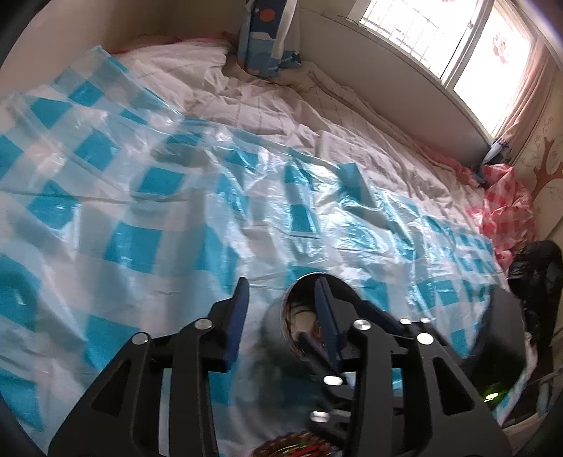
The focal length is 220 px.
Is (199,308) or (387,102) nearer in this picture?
(199,308)

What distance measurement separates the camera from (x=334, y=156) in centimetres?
47.5

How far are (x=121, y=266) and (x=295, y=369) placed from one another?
0.193 m

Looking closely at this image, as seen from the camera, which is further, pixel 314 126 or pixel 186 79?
pixel 314 126

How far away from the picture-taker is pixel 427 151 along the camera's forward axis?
899mm

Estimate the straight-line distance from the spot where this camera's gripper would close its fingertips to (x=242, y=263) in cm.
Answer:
10.6

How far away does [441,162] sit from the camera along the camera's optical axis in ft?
2.981

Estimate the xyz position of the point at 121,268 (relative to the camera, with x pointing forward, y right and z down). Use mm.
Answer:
(163, -150, 38)

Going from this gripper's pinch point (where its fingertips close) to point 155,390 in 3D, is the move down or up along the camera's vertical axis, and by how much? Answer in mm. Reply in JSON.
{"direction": "down", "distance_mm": 25}

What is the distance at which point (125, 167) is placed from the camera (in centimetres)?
23.2

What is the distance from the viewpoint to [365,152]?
529 millimetres

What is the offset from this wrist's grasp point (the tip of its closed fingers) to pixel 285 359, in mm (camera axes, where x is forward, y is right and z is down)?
(34, 5, 79)

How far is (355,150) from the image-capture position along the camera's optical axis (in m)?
0.513

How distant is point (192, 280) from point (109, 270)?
89 millimetres

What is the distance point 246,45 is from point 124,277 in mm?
759

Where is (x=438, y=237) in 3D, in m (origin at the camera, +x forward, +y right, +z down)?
(0.462, 0.420, 0.021)

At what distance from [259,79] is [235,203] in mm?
594

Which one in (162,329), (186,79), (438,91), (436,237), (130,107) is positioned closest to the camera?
(162,329)

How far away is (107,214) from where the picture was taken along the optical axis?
18.6 centimetres

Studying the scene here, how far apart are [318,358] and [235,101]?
56.5 centimetres

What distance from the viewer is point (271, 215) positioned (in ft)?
0.976

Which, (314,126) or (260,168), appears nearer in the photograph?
(260,168)

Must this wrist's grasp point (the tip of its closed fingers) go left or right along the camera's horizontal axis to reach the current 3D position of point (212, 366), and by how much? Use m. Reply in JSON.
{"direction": "left", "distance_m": 0.025}

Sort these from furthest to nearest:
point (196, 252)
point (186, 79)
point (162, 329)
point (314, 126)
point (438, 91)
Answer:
point (438, 91), point (314, 126), point (186, 79), point (196, 252), point (162, 329)

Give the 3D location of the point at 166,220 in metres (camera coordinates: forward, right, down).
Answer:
(0.223, -0.129, -0.010)

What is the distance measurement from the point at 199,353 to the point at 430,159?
3.966 ft

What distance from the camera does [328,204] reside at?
369mm
